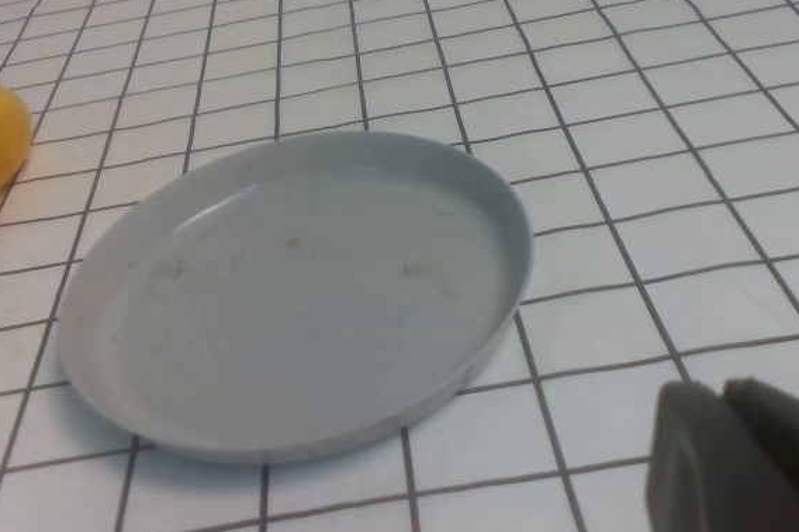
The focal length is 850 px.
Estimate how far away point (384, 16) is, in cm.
59.0
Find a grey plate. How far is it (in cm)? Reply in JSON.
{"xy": [300, 301], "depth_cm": 36.7}
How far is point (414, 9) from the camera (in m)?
0.591
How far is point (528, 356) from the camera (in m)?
0.323
